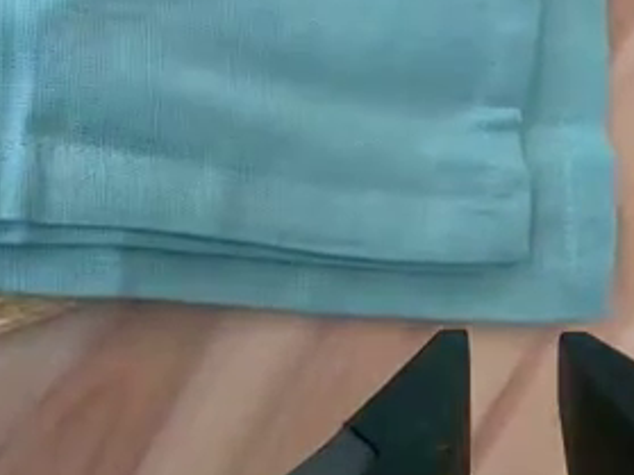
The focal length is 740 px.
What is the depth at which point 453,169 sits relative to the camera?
0.556ft

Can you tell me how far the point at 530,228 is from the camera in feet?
0.58

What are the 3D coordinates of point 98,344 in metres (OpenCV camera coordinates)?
(-0.041, 0.020, 0.150)

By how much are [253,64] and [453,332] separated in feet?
0.27

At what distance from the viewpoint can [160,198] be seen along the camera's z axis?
0.493 ft

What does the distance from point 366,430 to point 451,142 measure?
0.360 feet

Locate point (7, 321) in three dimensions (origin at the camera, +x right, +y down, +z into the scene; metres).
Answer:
(-0.055, 0.015, 0.145)

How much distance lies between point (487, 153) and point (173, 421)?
9.1cm

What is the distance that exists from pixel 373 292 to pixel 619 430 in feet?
0.31

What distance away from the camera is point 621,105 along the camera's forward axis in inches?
7.50

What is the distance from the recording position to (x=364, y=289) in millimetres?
164

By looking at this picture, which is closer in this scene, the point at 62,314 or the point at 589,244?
the point at 62,314

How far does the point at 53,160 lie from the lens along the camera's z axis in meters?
0.15

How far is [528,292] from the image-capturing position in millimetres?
176

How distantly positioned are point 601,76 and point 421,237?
0.234 feet

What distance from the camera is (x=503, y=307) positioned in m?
0.17

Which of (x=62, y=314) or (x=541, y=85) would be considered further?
(x=541, y=85)

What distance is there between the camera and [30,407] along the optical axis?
14.6 cm

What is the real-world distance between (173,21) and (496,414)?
0.375ft

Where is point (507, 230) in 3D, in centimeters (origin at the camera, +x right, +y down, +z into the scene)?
(4.6, -0.2, 17.1)

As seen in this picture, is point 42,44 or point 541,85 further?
point 541,85
